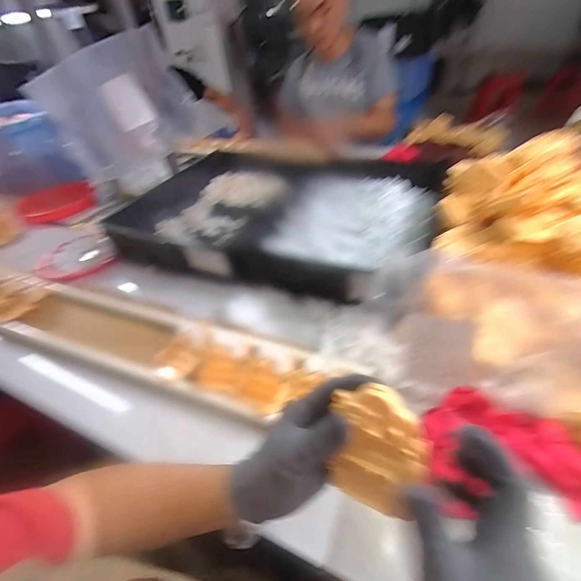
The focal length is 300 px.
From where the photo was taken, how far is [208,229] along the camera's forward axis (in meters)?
0.792

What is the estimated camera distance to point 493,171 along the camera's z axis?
1.852 feet

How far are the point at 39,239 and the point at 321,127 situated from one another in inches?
45.60

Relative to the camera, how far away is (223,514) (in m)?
0.249

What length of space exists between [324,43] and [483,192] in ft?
3.336

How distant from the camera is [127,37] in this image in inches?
25.04

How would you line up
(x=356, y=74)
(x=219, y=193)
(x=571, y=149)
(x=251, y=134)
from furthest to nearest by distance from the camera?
(x=251, y=134) → (x=356, y=74) → (x=219, y=193) → (x=571, y=149)

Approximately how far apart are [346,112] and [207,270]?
1102mm

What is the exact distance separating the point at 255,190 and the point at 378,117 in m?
0.746

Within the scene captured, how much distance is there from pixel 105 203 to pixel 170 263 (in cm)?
47.6

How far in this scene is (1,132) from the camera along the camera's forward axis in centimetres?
105.6

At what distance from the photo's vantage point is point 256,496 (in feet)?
0.791

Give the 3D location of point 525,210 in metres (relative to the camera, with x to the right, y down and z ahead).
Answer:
(0.359, -0.123, 0.466)

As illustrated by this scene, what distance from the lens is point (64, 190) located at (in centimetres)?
104.2

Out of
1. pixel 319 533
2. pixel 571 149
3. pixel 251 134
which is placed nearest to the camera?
pixel 319 533

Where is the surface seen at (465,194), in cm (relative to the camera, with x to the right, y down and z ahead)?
(33.9, -18.6, 59.1)

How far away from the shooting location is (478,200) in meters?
0.581

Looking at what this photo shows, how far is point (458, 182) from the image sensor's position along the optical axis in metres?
0.635

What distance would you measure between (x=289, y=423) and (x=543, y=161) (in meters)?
0.627

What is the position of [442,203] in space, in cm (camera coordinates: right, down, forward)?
(28.2, -16.2, 56.6)

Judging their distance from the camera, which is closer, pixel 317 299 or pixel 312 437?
pixel 312 437

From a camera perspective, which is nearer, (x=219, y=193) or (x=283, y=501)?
(x=283, y=501)
